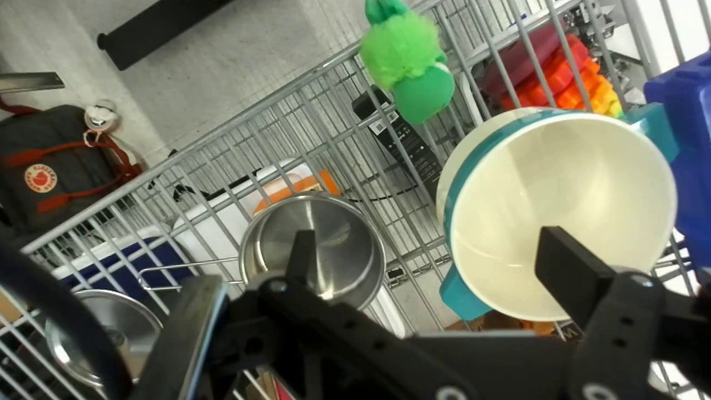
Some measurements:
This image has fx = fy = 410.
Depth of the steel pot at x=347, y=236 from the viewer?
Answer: Approximately 29.8cm.
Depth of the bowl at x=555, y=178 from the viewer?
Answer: Approximately 28.6cm.
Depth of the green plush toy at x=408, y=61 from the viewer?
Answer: Approximately 25.0cm.
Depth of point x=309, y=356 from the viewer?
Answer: Approximately 9.6cm.
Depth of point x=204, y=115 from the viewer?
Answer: Approximately 101.5cm.
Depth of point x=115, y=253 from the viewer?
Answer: Approximately 31.4cm.
